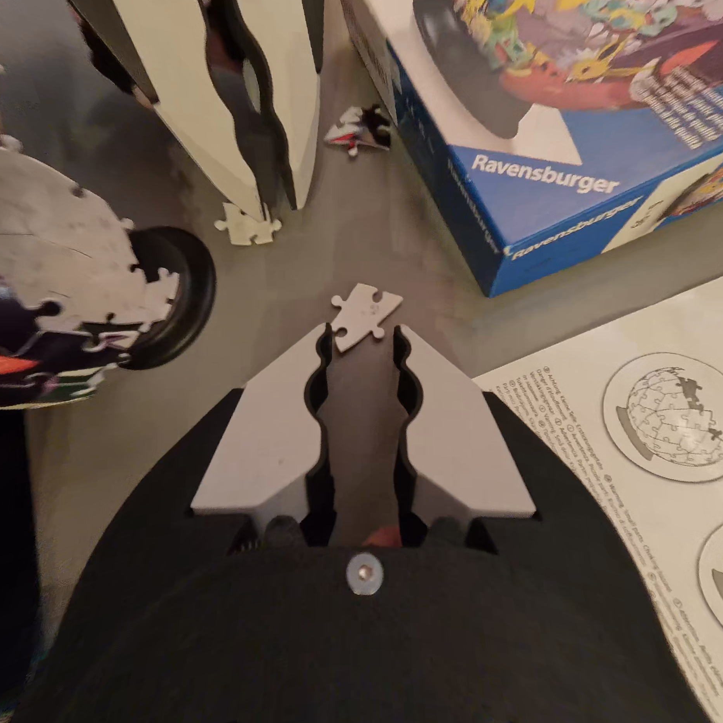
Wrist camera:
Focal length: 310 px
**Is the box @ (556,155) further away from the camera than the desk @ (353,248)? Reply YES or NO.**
NO

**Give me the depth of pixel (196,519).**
I'd estimate 6.1 cm.

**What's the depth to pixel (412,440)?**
I'd estimate 7.8 cm.

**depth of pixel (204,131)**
Around 12.8 cm.

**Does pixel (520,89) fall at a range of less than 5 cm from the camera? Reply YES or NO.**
NO

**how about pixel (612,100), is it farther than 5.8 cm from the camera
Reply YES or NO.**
YES

